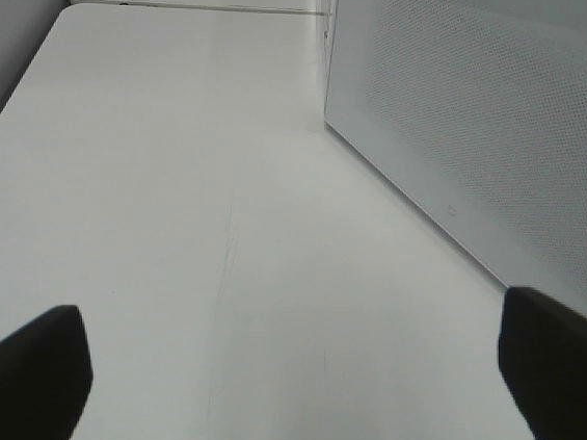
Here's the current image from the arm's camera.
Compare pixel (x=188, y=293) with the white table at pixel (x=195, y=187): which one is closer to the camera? Pixel (x=188, y=293)
